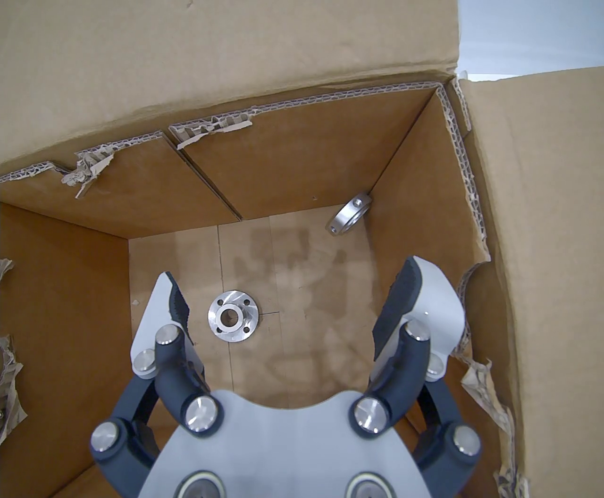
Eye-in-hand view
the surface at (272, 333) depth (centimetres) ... 25.3
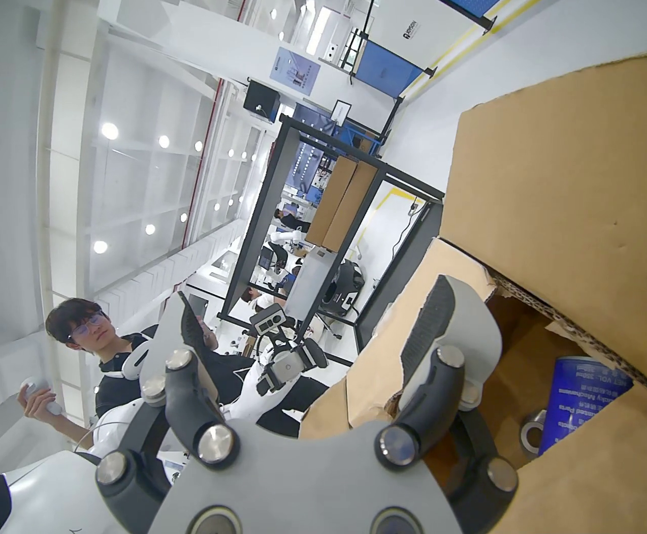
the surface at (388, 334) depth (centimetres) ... 29.8
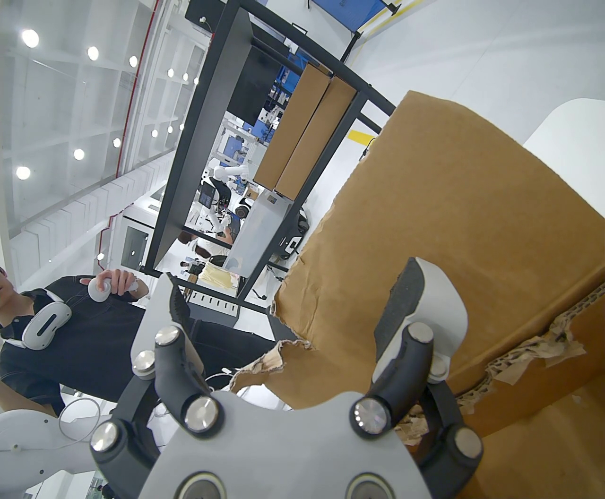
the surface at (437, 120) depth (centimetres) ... 9.9
